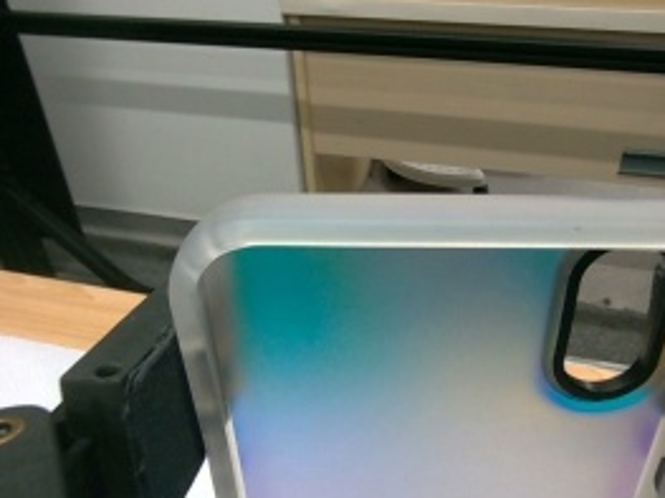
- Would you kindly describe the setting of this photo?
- It is an indoor space with a light wood surface, a white panel and beige furniture in the background.
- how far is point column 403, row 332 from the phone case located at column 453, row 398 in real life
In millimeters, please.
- That's roughly 13 mm.
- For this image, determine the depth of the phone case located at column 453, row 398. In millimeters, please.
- Estimated at 74 mm.
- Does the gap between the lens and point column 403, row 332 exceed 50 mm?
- yes
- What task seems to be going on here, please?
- A gripper seems to be holding up a phone case.
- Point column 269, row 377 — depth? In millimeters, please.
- I'd estimate 74 mm.
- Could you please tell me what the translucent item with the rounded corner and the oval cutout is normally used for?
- Protecting a phone
